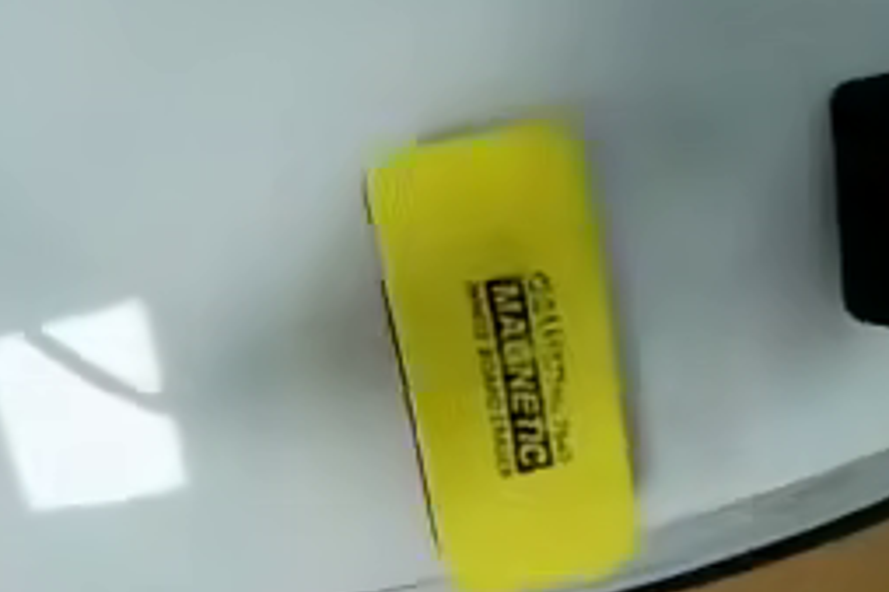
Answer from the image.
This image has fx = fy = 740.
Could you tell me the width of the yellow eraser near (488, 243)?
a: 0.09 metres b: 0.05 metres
b
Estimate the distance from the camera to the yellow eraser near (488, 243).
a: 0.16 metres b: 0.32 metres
a
